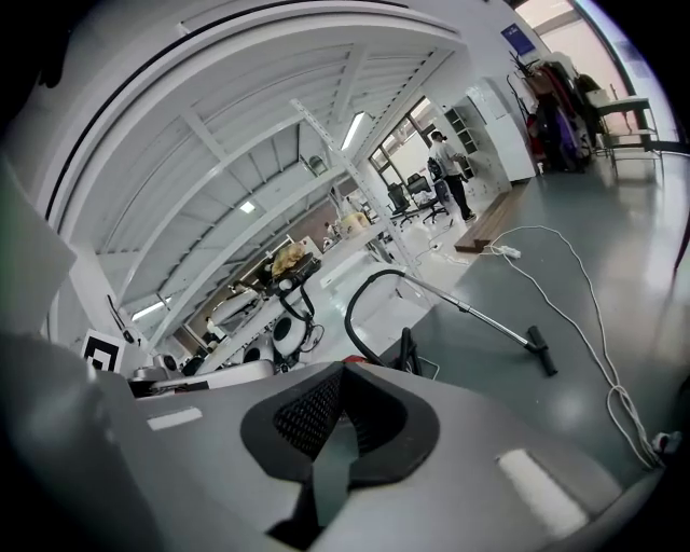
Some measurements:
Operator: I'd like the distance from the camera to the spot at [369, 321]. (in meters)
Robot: Roughly 1.69 m.
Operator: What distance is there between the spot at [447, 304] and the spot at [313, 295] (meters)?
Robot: Around 1.36 m, point to point.
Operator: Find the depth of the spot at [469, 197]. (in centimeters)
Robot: 271 cm or so.
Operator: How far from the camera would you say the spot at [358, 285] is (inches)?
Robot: I'd estimate 55 in.
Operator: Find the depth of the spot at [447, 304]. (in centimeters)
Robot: Roughly 107 cm.
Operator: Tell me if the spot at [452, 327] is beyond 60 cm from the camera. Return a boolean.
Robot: true
